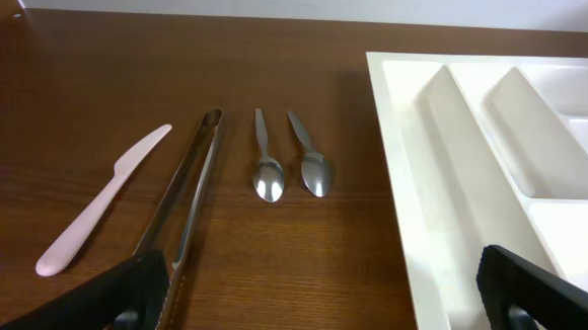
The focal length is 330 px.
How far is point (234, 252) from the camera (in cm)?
25.1
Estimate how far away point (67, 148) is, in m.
0.327
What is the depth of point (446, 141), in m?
0.347
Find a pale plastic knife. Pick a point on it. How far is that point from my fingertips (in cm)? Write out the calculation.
Where the fingertips would meet: at (322, 264), depth ~ 9.5 cm
Pale plastic knife: at (57, 257), depth ~ 23.7 cm
Forward = object depth - fingertip depth = 23.7 - 9.5 = 14.2 cm
Right of the fingertips ~ -19.5 cm
Down from the fingertips ~ 4.6 cm
Straight-line distance = sqrt(forward**2 + right**2 + down**2) = sqrt(14.2**2 + (-19.5)**2 + 4.6**2) = 24.6 cm
